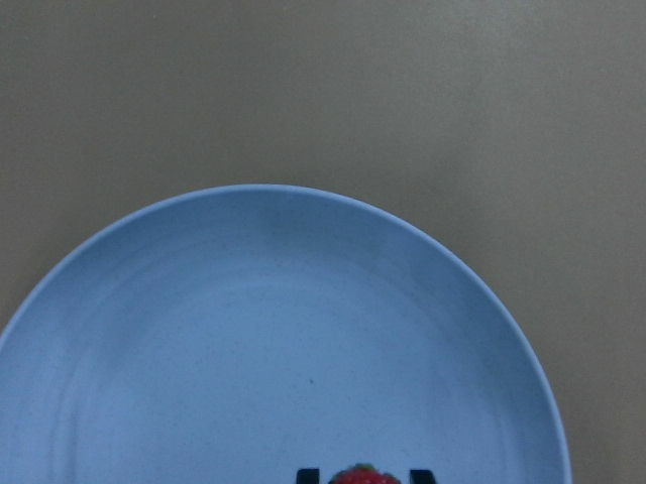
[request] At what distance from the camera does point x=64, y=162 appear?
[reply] 209 mm
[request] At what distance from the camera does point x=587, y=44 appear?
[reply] 206 mm
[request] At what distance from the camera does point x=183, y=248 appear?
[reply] 190 mm
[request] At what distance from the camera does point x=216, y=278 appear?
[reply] 196 mm
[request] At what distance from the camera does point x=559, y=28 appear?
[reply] 207 mm
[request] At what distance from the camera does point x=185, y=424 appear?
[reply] 194 mm
